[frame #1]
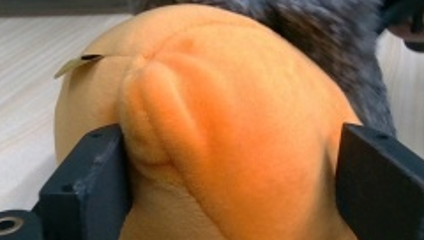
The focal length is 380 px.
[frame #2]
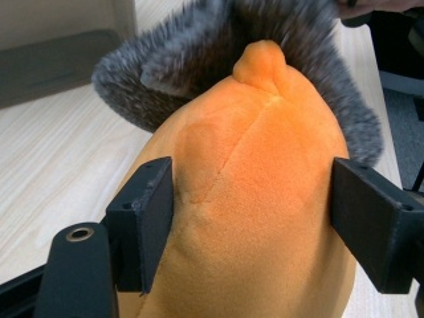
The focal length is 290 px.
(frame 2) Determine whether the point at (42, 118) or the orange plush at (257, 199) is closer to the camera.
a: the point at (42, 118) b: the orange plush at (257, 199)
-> b: the orange plush at (257, 199)
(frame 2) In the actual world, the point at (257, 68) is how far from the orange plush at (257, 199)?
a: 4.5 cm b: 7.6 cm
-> a: 4.5 cm
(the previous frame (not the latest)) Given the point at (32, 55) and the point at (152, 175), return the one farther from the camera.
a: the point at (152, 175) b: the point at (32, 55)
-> b: the point at (32, 55)
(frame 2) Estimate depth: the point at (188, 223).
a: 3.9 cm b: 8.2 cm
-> b: 8.2 cm
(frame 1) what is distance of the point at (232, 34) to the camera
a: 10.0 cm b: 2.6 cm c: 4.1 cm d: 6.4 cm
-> a: 10.0 cm
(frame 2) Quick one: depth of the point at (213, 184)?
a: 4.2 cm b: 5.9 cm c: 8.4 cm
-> c: 8.4 cm
